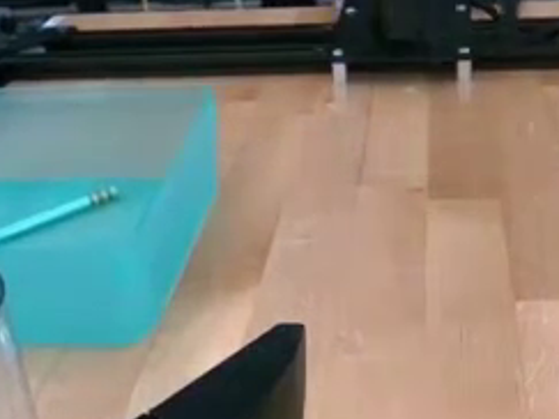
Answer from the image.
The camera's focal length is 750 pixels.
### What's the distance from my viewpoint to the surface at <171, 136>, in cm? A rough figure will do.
52

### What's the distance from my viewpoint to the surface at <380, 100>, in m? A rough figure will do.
0.60

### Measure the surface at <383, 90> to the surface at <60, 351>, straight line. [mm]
342

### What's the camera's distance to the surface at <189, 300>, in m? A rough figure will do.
0.42

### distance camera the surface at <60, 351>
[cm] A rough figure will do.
39

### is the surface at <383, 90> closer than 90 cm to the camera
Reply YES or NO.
YES

